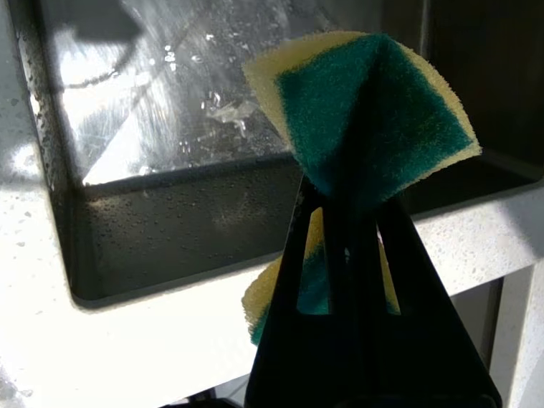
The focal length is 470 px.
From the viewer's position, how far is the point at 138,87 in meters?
0.498

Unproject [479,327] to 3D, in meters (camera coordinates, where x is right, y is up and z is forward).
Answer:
(0.289, -0.172, 0.631)

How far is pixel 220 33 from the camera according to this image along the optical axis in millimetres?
525

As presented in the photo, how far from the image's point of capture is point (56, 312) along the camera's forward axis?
31.6 cm

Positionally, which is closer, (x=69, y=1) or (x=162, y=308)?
(x=162, y=308)

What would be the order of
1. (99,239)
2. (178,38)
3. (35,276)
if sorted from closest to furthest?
(35,276), (99,239), (178,38)

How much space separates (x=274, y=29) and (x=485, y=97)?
273 mm

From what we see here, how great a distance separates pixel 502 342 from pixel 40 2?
663 mm

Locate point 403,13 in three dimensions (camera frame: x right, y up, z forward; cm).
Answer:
(17.8, 25.7, 60.8)

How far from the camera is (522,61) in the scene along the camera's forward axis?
1.630 feet

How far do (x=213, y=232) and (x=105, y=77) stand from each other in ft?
0.657

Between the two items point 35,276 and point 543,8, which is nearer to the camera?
point 35,276

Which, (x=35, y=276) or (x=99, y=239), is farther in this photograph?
(x=99, y=239)

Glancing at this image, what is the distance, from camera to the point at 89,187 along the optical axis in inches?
19.56

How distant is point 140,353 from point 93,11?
1.069 feet

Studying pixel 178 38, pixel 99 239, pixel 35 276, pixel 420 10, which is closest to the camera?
pixel 35 276

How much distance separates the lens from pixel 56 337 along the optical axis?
0.321 m

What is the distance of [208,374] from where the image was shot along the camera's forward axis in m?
0.383

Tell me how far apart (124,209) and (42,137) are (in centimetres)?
16.2

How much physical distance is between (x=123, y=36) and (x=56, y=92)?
0.086 metres

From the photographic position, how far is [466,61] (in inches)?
22.46

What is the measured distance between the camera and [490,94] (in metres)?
0.546

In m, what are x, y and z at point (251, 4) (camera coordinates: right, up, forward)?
(-0.022, 0.230, 0.532)
